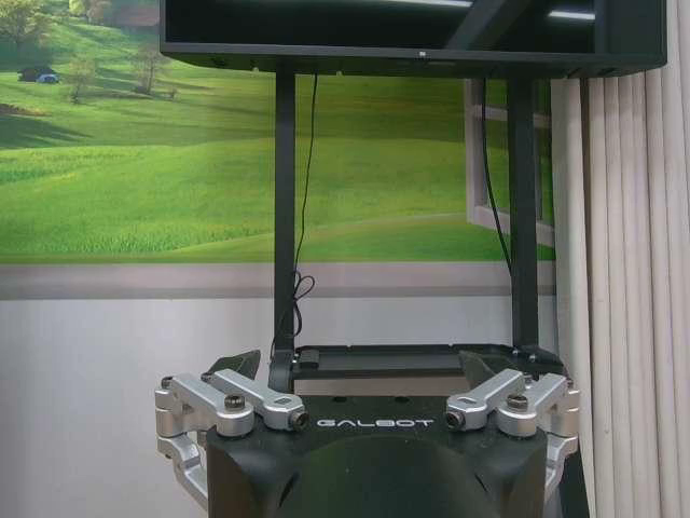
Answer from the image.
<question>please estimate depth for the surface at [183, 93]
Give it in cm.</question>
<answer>Approximately 104.6 centimeters.</answer>
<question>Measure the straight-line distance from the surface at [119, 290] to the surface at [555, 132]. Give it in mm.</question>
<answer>Approximately 1117 millimeters.</answer>
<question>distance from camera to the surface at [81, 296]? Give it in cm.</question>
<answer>Approximately 102.5 centimeters.</answer>
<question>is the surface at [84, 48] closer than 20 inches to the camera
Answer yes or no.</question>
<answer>No.</answer>
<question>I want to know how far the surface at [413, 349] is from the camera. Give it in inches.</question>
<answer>Approximately 36.6 inches.</answer>
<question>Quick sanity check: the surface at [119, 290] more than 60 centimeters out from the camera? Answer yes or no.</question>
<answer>Yes.</answer>
